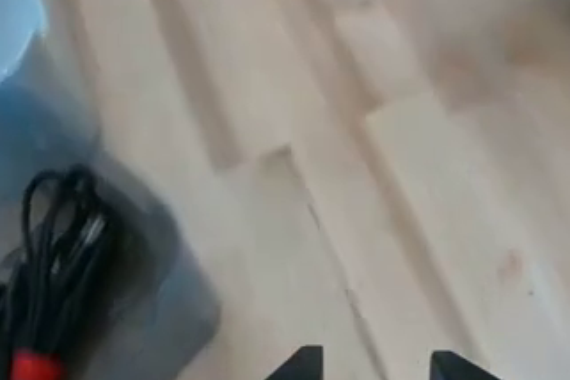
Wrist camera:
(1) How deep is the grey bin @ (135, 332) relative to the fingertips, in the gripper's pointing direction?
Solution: About 6.4 inches along the axis.
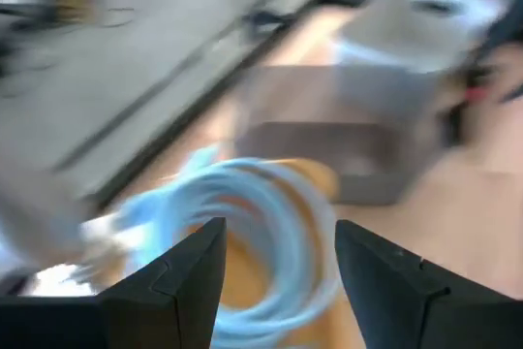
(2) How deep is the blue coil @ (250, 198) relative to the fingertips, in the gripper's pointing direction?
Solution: About 5.9 inches along the axis.
